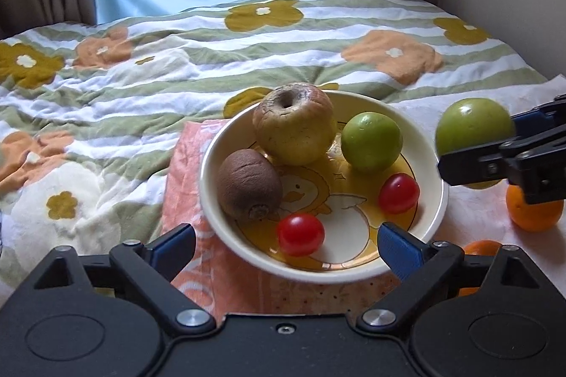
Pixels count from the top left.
Scrolling through this picture from its upper end, which of the brownish wrinkled apple or the kiwi do you come across first?
the brownish wrinkled apple
Does a push to the left in the image carry the kiwi away from or toward the tiny mandarin at pixel 537,217?
away from
Suppose the tiny mandarin at pixel 537,217 is moved to where the brownish wrinkled apple now sits. Which way does it go in the image, left or right?
left
